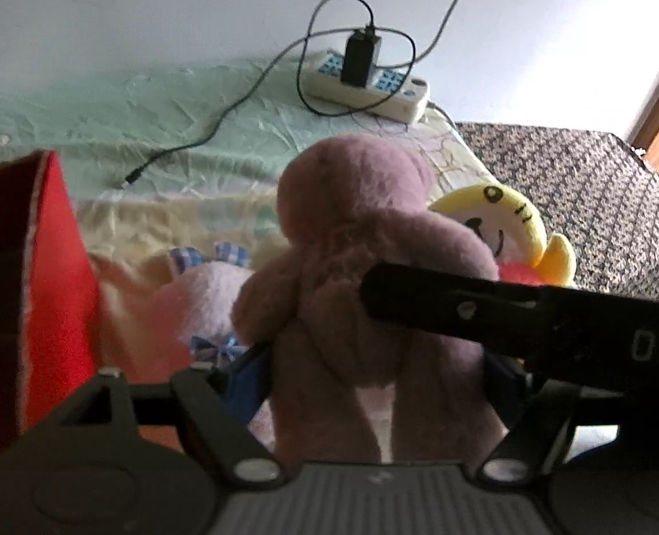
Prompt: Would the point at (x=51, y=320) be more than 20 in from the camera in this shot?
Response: Nope.

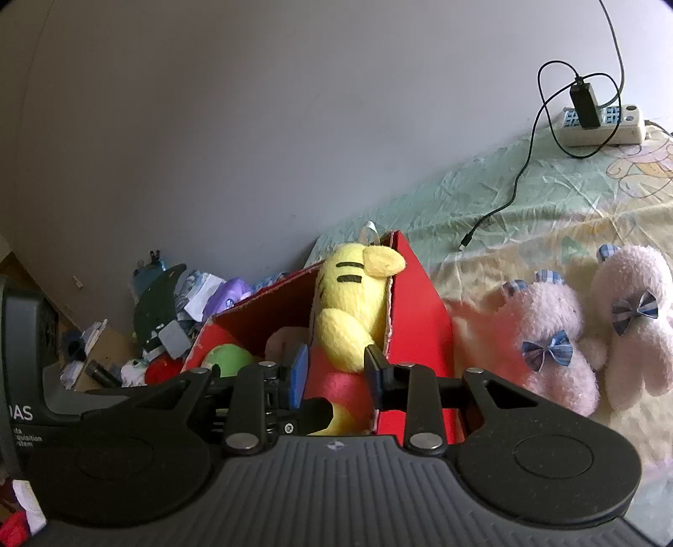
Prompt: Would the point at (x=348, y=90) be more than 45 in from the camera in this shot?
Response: Nope.

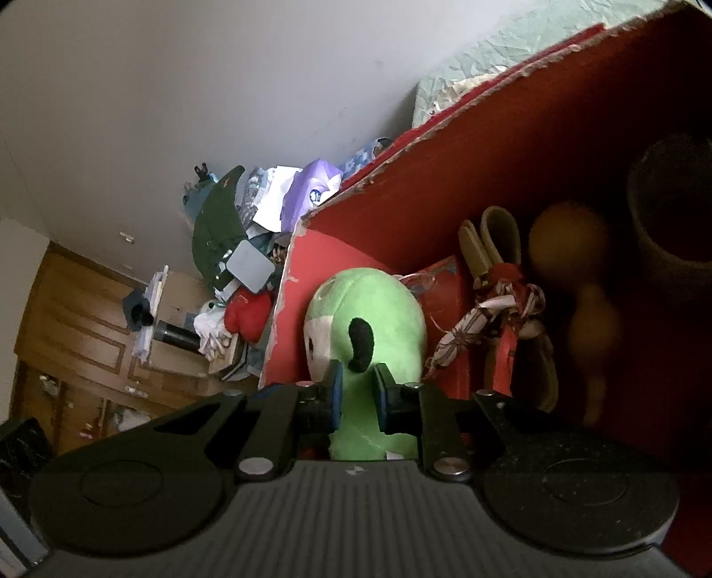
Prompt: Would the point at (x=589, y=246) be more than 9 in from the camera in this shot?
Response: Nope.

